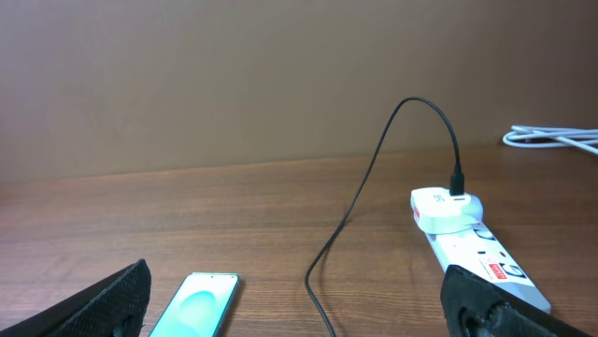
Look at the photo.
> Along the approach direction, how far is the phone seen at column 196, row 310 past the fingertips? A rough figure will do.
Around 15 cm.
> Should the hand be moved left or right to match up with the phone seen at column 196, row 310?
Left.
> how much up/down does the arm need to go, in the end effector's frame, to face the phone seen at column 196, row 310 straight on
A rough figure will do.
19 cm down.
